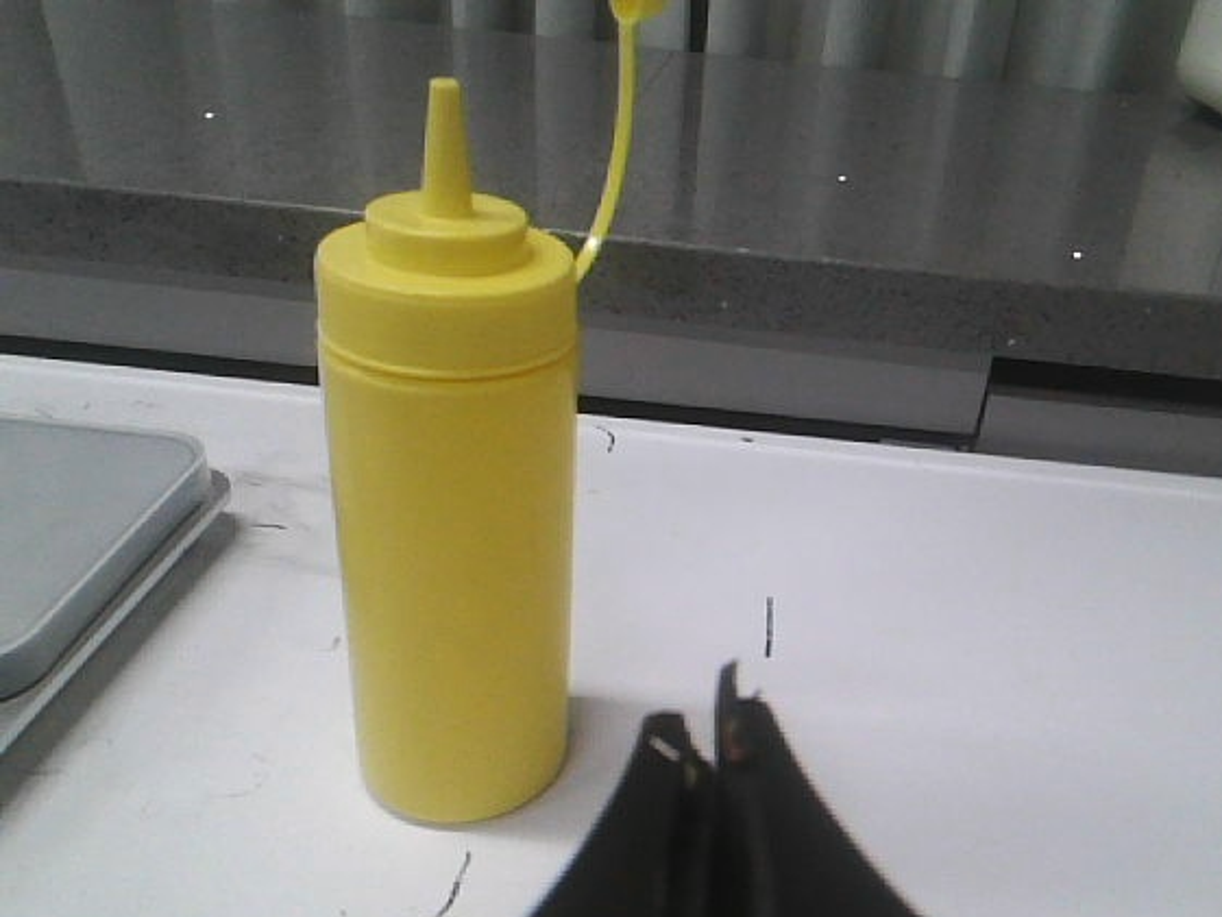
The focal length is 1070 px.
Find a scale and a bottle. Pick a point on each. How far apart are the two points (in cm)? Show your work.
Scale: at (88, 534), depth ≈ 35.9 cm
Bottle: at (447, 512), depth ≈ 25.6 cm
Difference across the image ≈ 14.2 cm
Depth difference = 35.9 − 25.6 = 10.3 cm
Total distance = √(difference across the image² + depth difference²) = √(14.2² + 10.3²) = 17.5 cm
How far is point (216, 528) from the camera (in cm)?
43.3
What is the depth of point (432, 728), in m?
0.291
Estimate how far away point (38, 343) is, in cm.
55.9
